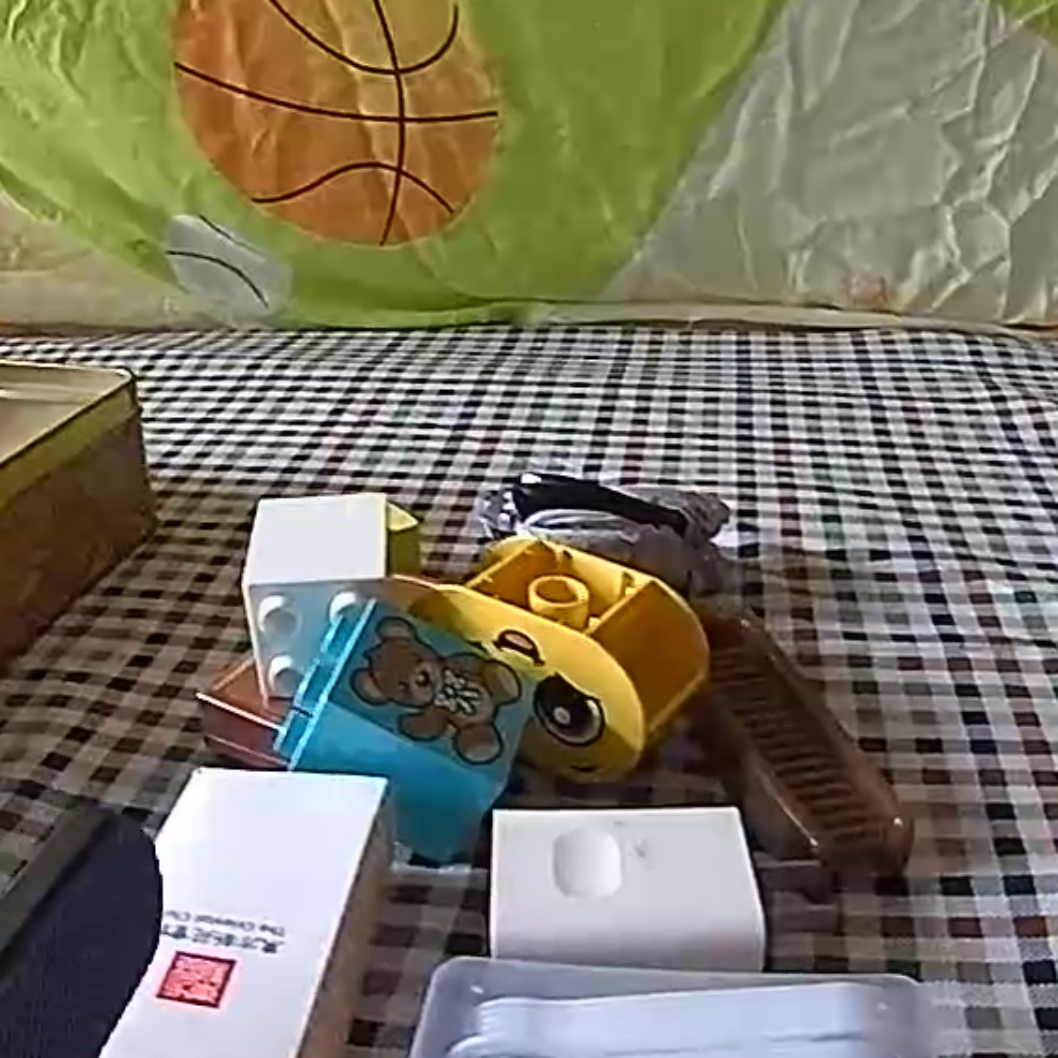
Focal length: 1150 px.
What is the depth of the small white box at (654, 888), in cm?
20.0
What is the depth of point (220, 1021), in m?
0.152
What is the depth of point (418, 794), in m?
0.211
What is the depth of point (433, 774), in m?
0.208
